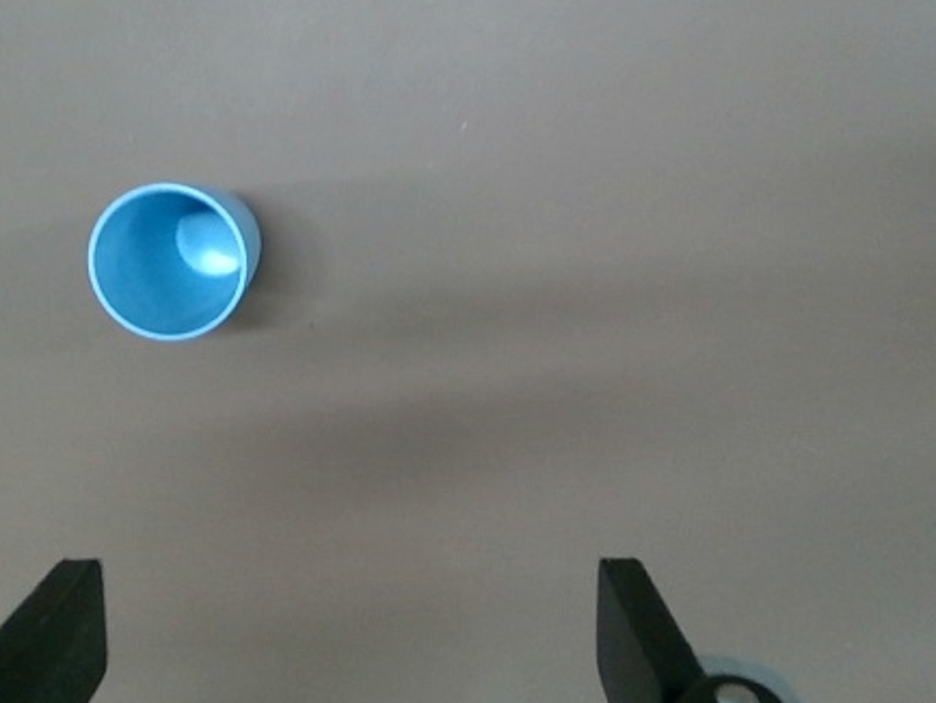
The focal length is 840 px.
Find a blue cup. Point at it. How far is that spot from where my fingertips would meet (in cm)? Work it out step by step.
Where the fingertips would meet: pixel (354, 577), depth ≈ 16.4 cm
Blue cup: pixel (171, 249), depth ≈ 49.6 cm
Ahead = object depth - fingertip depth = 49.6 - 16.4 = 33.2 cm
Right of the fingertips ≈ -12.9 cm
Down from the fingertips ≈ -6.8 cm
Distance = √(ahead² + right² + down²) = √(33.2² + (-12.9)² + (-6.8)²) = 36.3 cm
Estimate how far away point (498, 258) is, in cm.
51.1
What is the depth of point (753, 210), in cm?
50.6
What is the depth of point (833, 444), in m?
0.535
